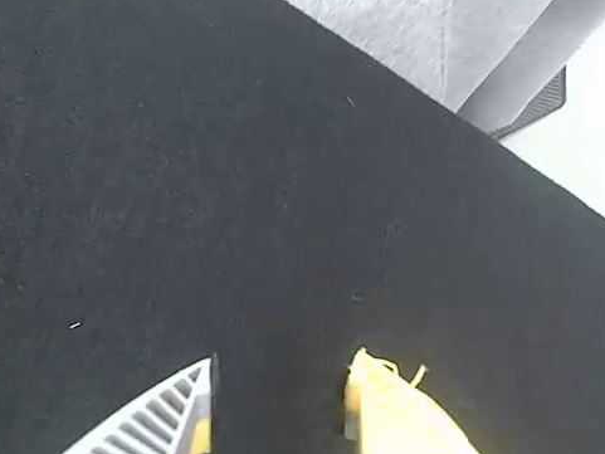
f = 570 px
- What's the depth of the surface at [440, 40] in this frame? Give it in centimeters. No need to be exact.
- 39 cm.
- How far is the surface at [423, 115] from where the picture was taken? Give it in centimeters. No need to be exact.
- 36 cm.
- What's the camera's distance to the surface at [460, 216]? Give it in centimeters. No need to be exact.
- 35 cm.
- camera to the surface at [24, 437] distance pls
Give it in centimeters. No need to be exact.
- 20 cm.
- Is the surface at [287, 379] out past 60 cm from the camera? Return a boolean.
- False
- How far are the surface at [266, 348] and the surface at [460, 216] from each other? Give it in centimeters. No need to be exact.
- 15 cm.
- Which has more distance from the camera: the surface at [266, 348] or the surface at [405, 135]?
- The surface at [405, 135].
